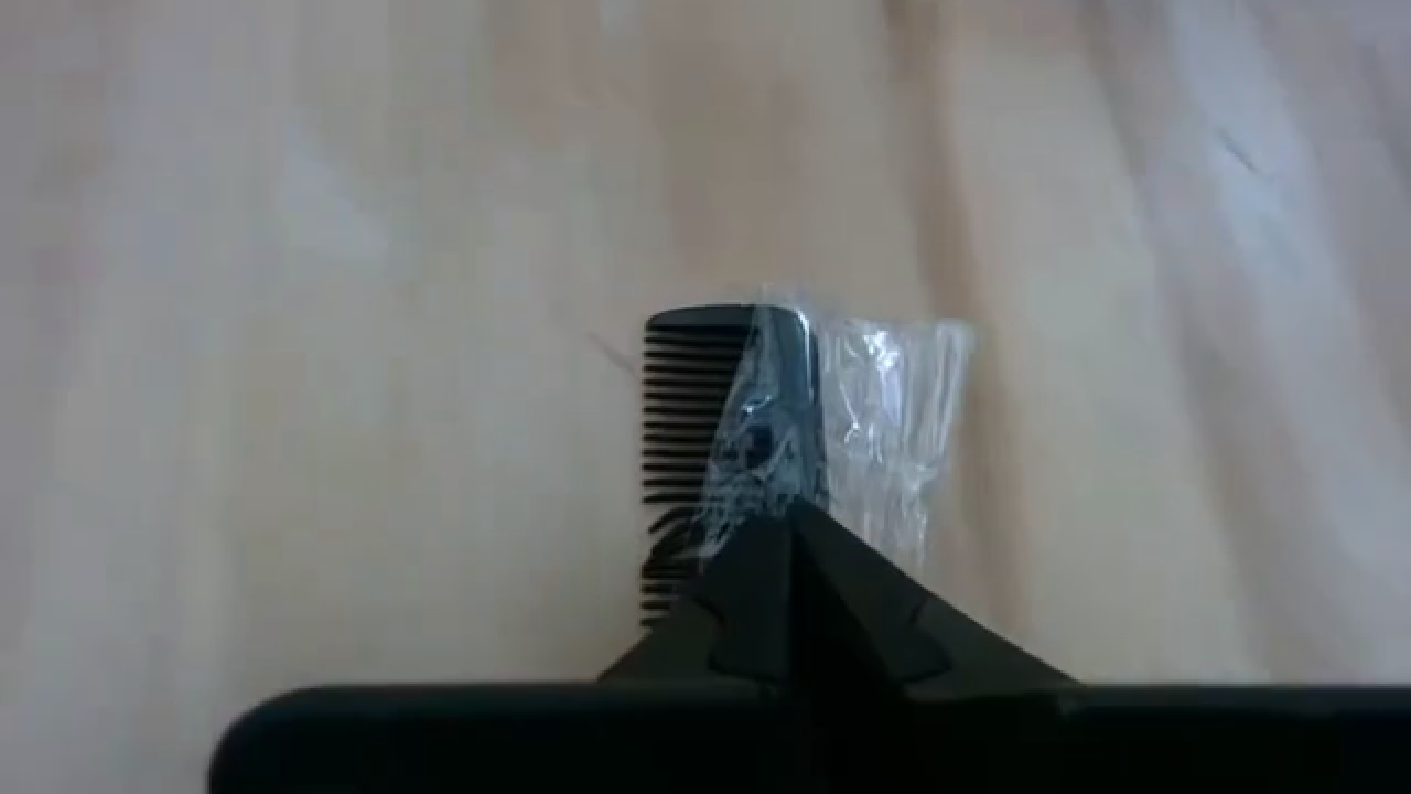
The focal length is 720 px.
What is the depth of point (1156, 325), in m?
0.118
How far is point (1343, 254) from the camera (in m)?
0.130
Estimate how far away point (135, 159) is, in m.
0.097
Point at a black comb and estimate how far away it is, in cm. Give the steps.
Pixel: (702, 338)
Edge pixels: (645, 465), (822, 467)
Span in pixels = sqrt((822 - 645)**2 + (467 - 465)**2) = 177 px
Actual span ~ 2.6 cm
Depth = focal length * actual span / span in pixels = 720 * 2.6 / 177 = 10.6 cm
